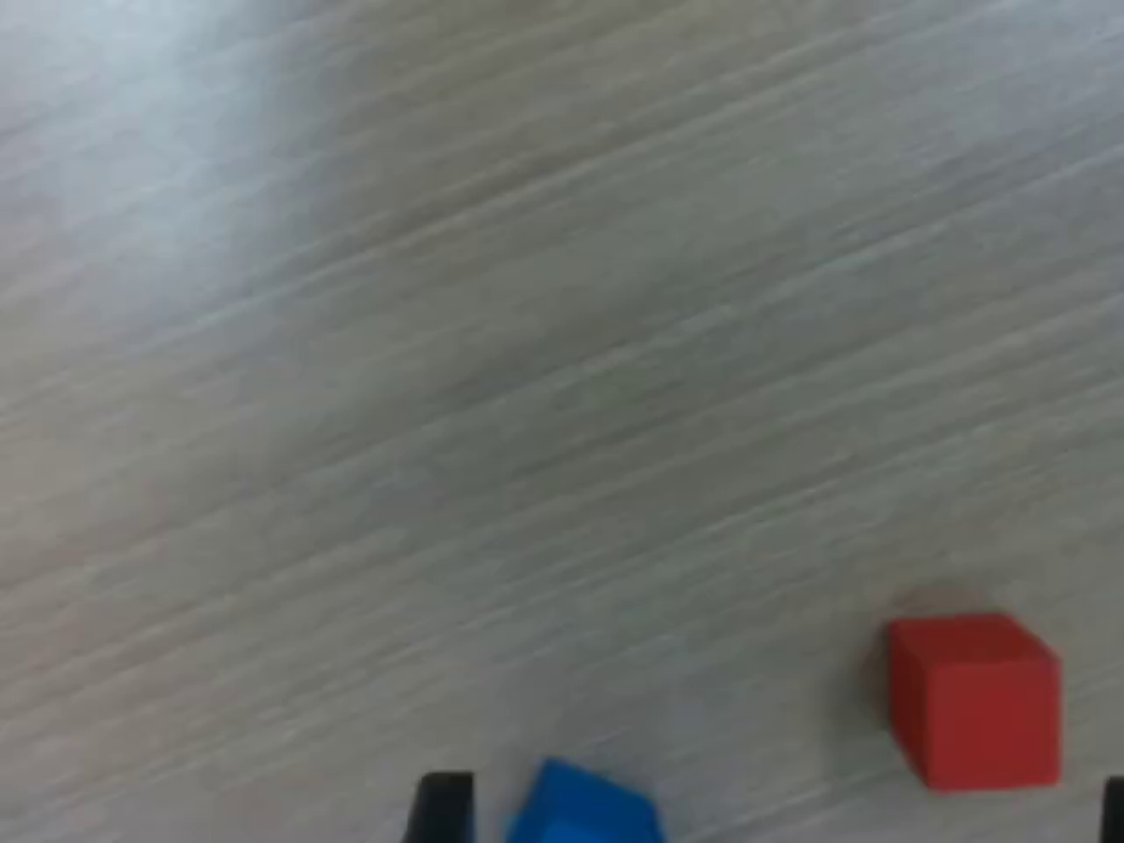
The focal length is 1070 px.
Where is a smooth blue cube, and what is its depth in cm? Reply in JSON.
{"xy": [575, 806], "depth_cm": 21.2}
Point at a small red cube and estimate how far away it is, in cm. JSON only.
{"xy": [973, 680], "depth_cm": 20.2}
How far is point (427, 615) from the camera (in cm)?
22.5
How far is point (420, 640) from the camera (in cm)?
22.6
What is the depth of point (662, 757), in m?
0.230
